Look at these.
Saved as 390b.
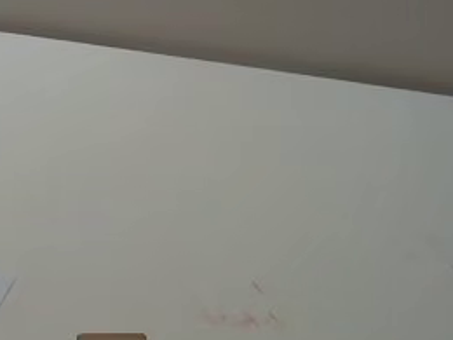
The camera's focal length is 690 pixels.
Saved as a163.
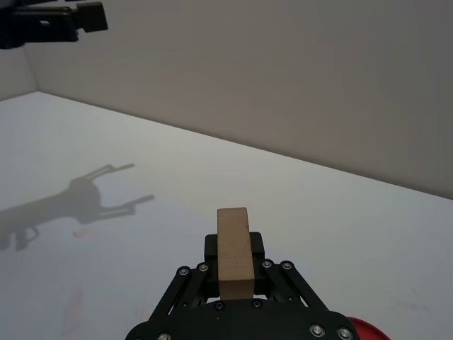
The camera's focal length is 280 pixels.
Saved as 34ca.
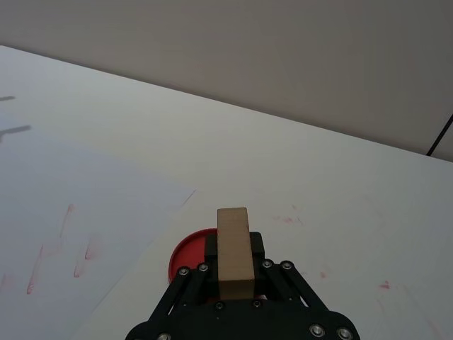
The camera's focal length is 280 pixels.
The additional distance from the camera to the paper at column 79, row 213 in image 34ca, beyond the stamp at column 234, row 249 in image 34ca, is 6.7 cm.
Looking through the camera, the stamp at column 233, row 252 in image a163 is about 14.6 cm away.
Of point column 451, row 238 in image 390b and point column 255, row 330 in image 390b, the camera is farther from point column 451, row 238 in image 390b.
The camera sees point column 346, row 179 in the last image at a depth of 28.6 cm.
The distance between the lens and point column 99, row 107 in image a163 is 60.4 cm.
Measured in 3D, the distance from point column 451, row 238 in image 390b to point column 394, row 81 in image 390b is 12.1 cm.
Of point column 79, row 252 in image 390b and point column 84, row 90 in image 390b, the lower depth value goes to point column 79, row 252 in image 390b.
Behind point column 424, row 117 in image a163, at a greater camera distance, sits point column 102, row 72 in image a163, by 23.1 cm.
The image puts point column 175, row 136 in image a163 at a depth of 48.6 cm.
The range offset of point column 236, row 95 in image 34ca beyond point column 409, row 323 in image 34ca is 22.0 cm.
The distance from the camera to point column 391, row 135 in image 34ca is 34.5 cm.
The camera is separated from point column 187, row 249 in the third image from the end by 26.2 cm.
